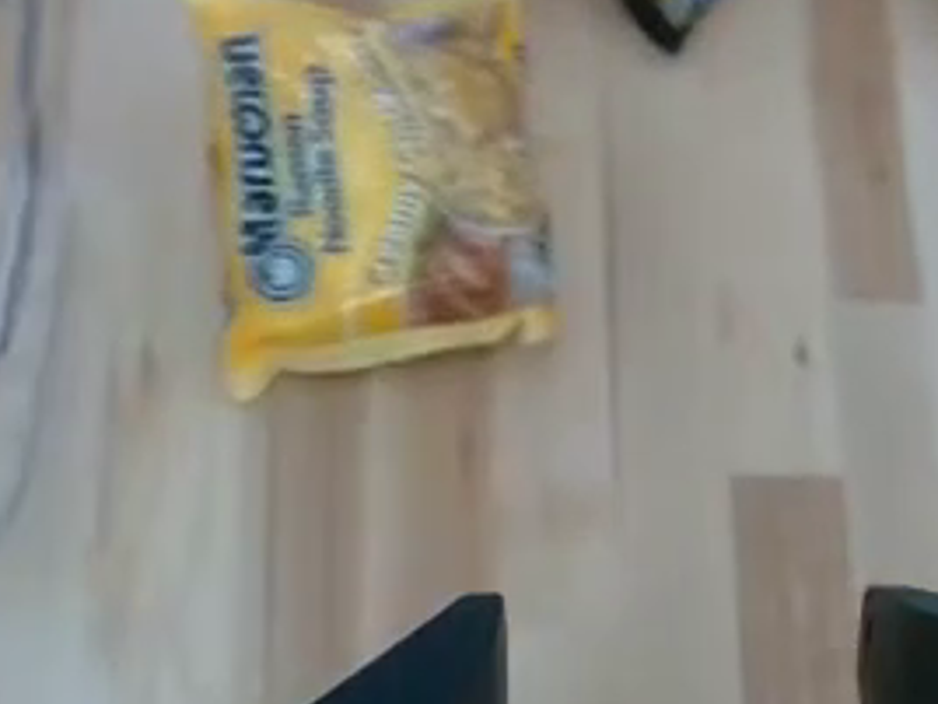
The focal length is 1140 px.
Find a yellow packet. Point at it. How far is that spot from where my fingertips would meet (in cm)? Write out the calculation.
Where the fingertips would meet: at (682, 648), depth ≈ 11.0 cm
Yellow packet: at (383, 225), depth ≈ 38.5 cm
Ahead = object depth - fingertip depth = 38.5 - 11.0 = 27.5 cm
Right of the fingertips ≈ -7.6 cm
Down from the fingertips ≈ -9.5 cm
Distance = √(ahead² + right² + down²) = √(27.5² + (-7.6)² + (-9.5)²) = 30.1 cm
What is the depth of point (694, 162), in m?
0.458
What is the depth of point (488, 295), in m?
0.386
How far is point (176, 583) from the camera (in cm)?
37.0
